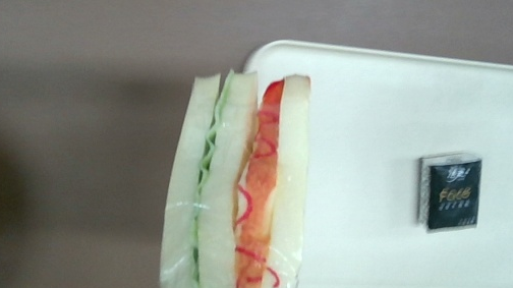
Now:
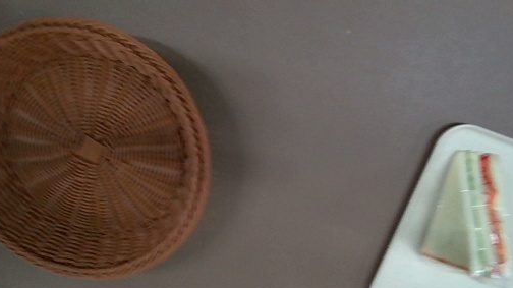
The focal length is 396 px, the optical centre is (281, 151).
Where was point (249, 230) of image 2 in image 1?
[54, 249]
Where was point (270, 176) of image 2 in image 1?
[52, 174]
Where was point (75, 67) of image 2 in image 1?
out of view
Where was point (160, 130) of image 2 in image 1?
out of view
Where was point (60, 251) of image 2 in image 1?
out of view
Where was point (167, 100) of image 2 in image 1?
out of view
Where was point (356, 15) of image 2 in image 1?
out of view
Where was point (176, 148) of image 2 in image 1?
out of view
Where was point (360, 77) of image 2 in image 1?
[120, 13]
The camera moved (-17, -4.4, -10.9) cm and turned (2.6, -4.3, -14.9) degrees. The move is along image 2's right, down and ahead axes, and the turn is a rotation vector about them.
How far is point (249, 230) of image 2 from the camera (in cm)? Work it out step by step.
In image 1: (54, 249)
Lens distortion: small
Corrected for the turn = (54, 249) rotated by (-2.6, 4.3, 14.9) degrees = (71, 207)
Shift in x = 71 - 249 = -178 px
Pixels from centre = 71 - 281 = -210 px
Depth = (focal length * move right - pixels from centre * move ahead) / shift = (396 * (-17) - (-210) * (-10.9)) / (-178) = (-6732 - 2289) / (-178) = -9021 / (-178) = 50.7 cm
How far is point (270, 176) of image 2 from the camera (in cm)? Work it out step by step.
In image 1: (52, 174)
Lens distortion: small
Corrected for the turn = (52, 174) rotated by (-2.6, 4.3, 14.9) degrees = (89, 137)
Shift in x = 89 - 270 = -181 px
Pixels from centre = 89 - 281 = -192 px
Depth = (focal length * move right - pixels from centre * move ahead) / shift = (396 * (-17) - (-192) * (-10.9)) / (-181) = (-6732 - 2092.8) / (-181) = -8824.8 / (-181) = 48.8 cm
